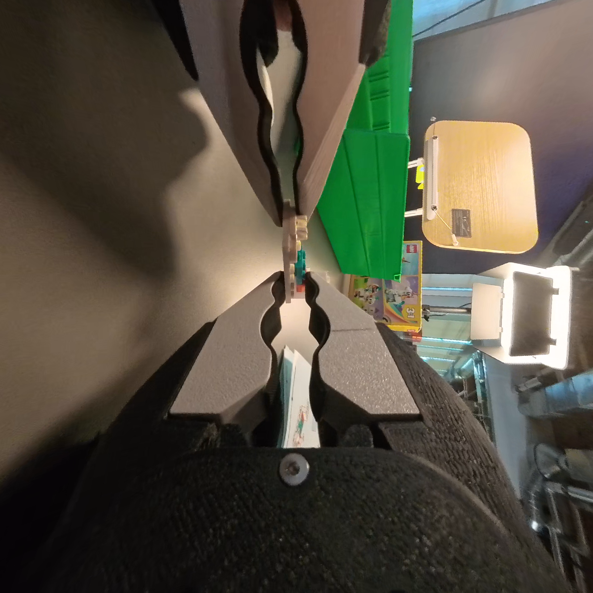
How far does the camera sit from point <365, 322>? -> Close to 9.5 centimeters.
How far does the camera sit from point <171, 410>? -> Close to 6.5 centimeters.
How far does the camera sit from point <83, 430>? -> Close to 8.7 centimeters.
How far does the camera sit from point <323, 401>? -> Close to 7.1 centimeters.
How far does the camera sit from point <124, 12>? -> Close to 9.4 centimeters.
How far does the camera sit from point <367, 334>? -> Close to 8.9 centimeters.
